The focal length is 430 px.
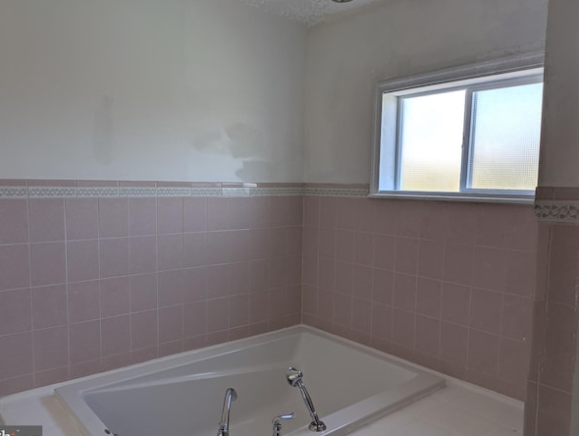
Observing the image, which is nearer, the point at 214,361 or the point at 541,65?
the point at 541,65

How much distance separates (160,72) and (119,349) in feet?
4.42

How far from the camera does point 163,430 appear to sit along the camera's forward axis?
2024 millimetres

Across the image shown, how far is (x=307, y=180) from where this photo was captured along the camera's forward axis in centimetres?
268

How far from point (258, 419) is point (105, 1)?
2181mm

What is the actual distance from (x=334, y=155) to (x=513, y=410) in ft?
4.94

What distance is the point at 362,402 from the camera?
1.77 m

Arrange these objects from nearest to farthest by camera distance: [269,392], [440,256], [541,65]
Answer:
[541,65] → [440,256] → [269,392]

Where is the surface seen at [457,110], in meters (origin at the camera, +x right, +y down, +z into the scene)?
(0.79, -0.50, 2.05)

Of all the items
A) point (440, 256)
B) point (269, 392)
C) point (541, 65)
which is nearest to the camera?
point (541, 65)

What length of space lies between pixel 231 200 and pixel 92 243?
0.75 metres

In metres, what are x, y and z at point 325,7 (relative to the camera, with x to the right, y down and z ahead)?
(0.19, -1.13, 2.32)

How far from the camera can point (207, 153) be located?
7.45 ft

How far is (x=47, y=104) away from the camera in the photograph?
70.5 inches

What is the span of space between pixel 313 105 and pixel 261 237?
0.86 metres

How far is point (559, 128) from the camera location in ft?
1.99

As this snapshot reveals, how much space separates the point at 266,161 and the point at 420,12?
1.09 metres

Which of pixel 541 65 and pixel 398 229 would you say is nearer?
pixel 541 65

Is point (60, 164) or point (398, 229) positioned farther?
point (398, 229)

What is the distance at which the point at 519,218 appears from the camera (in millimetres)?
1774

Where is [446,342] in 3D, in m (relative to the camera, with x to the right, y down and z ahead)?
(0.73, 0.58, 2.05)

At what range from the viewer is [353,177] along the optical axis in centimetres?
242

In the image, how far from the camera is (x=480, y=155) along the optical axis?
1953mm
